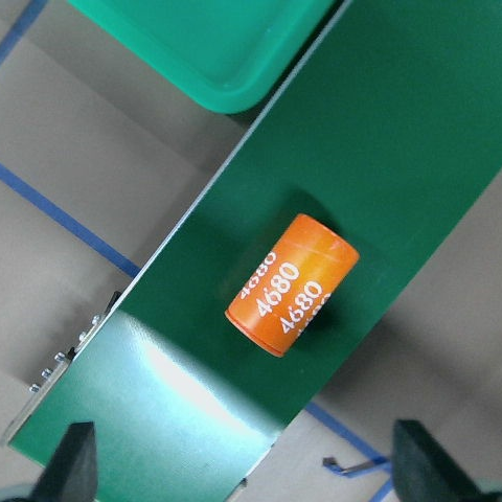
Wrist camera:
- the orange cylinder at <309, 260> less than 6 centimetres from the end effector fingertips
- no
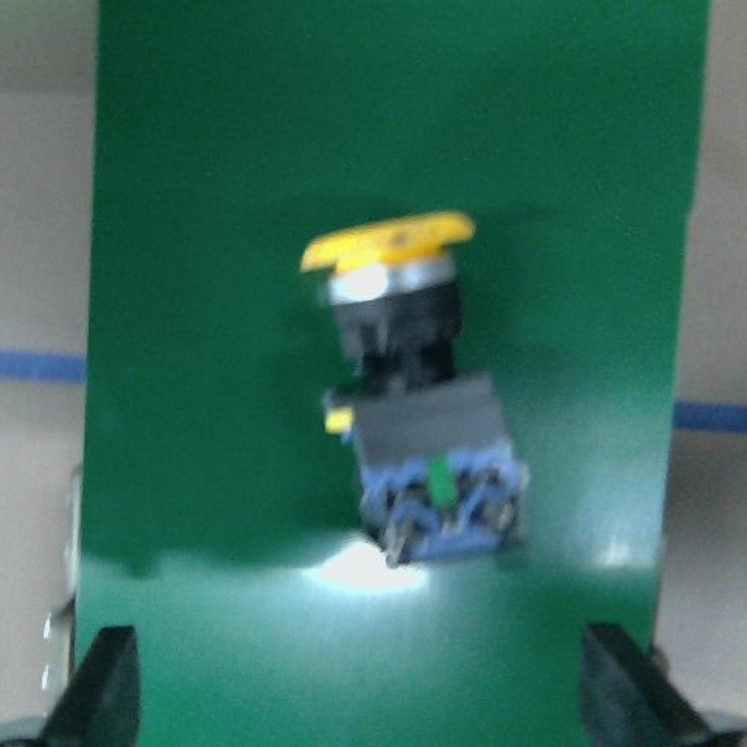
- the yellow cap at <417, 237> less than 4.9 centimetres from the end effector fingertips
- no
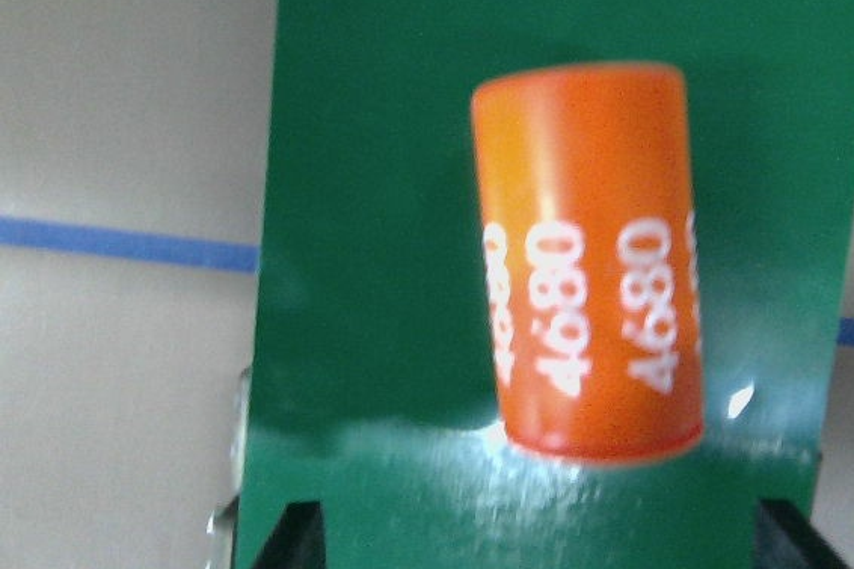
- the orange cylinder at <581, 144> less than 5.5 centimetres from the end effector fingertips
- no
